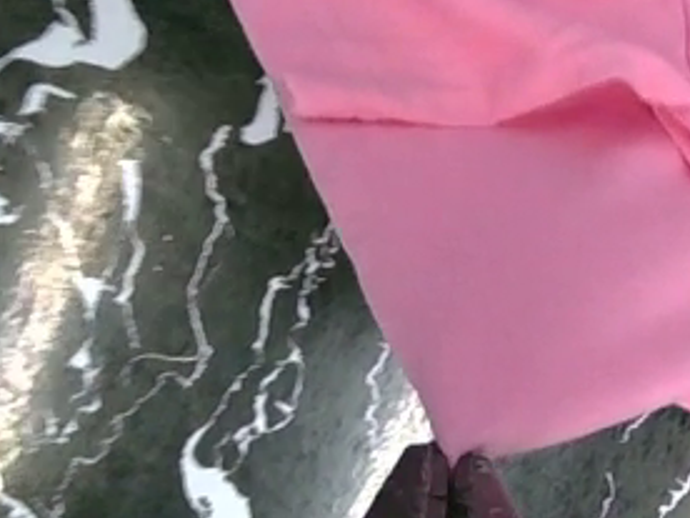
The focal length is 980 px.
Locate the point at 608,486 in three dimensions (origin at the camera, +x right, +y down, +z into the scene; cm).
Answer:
(8.2, 7.1, 29.2)

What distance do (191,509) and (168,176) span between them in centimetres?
9.7

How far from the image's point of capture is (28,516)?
29.1cm

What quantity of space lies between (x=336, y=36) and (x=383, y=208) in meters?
0.043

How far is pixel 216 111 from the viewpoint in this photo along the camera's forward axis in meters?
0.276

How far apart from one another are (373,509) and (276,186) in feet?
0.568

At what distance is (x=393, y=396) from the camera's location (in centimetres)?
28.8

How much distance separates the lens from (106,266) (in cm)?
28.1

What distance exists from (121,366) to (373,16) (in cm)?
12.3

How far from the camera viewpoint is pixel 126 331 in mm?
284

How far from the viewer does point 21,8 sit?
272mm

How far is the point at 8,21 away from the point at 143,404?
0.108 m

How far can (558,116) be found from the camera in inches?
9.53

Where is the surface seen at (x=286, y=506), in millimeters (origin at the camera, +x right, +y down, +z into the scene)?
(-17, 74, 292)

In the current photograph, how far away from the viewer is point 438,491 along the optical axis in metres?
0.123

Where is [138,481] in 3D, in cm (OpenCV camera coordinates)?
(-6.0, 6.6, 29.0)

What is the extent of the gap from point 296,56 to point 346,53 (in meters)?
0.011

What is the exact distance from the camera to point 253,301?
0.283 meters
